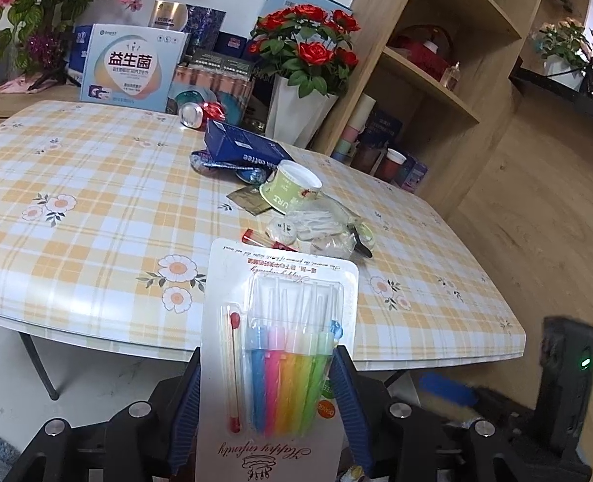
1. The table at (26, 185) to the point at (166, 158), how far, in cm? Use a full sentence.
The table at (26, 185) and the point at (166, 158) are 22.7 centimeters apart.
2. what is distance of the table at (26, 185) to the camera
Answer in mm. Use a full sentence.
The distance from the camera to the table at (26, 185) is 259 millimeters.
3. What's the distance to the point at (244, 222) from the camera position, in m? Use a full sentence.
Looking through the camera, the point at (244, 222) is about 0.381 meters away.
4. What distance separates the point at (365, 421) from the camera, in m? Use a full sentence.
The point at (365, 421) has a depth from the camera of 0.068 meters.
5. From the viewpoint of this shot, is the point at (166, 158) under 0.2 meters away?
Nope.
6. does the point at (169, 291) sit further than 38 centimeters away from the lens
Nope.
